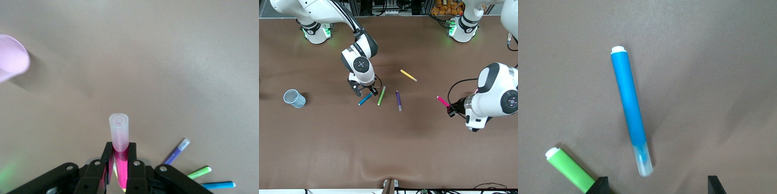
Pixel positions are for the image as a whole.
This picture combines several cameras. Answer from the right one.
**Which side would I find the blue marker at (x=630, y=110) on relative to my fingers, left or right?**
I'd say left.

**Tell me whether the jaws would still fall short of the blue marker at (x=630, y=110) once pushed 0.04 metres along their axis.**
No.

